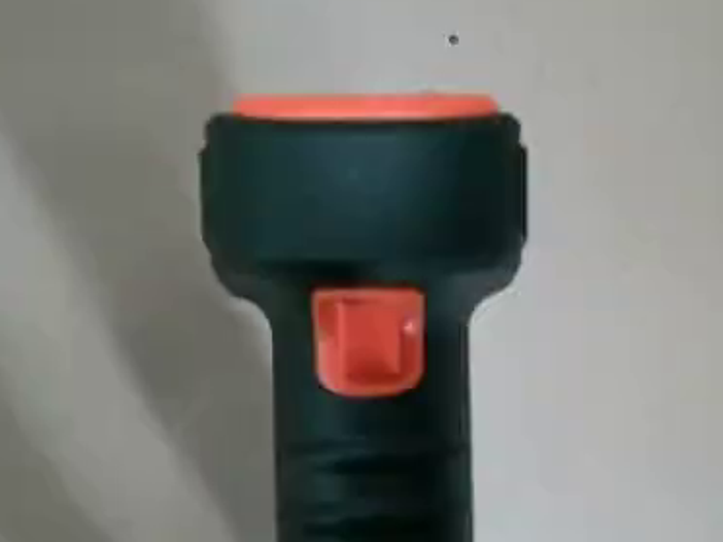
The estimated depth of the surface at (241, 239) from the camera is 99 millimetres.
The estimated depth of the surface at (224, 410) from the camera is 342 millimetres.
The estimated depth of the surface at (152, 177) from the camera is 282 millimetres.
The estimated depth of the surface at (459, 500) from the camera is 108 millimetres.
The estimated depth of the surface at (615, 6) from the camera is 277 millimetres.
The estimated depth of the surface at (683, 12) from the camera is 281 millimetres.
